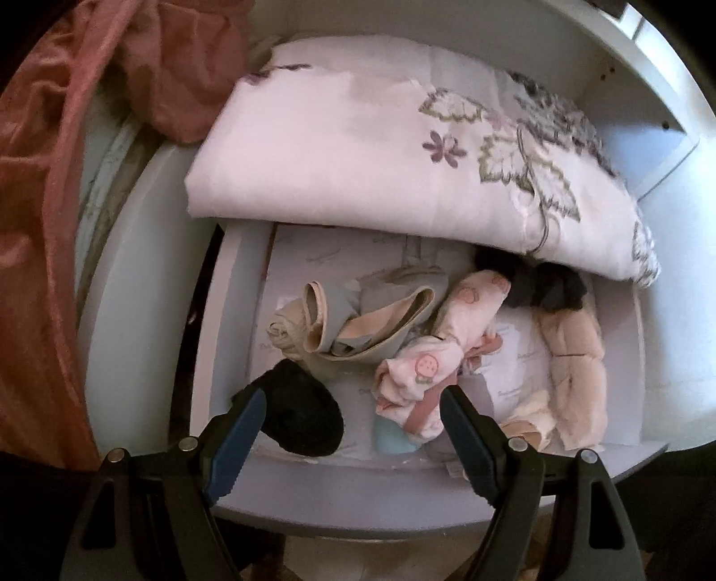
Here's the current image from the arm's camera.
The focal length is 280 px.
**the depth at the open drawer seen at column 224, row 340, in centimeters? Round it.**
18 centimeters

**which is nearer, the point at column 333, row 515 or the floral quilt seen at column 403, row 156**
The point at column 333, row 515

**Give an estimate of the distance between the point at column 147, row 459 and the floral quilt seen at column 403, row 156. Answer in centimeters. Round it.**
19 centimeters

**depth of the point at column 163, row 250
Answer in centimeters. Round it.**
20 centimeters

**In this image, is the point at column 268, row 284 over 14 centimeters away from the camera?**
Yes

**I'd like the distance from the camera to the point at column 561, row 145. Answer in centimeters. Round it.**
16 centimeters

